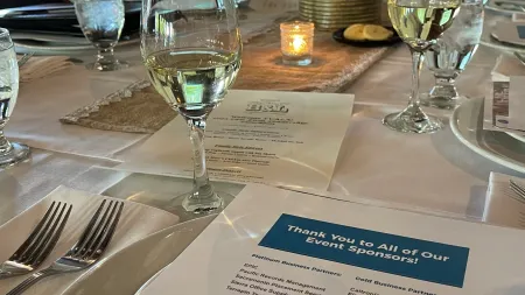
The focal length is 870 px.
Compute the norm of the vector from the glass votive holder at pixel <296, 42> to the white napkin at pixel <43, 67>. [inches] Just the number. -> 13.8
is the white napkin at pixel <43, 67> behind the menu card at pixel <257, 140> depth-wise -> yes
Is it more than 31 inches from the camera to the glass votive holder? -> yes
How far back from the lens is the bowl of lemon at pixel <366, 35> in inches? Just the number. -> 50.4
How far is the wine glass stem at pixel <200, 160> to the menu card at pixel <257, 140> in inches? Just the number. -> 4.6
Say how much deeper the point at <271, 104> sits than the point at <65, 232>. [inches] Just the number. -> 8.6
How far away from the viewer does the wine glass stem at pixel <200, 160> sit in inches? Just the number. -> 32.4
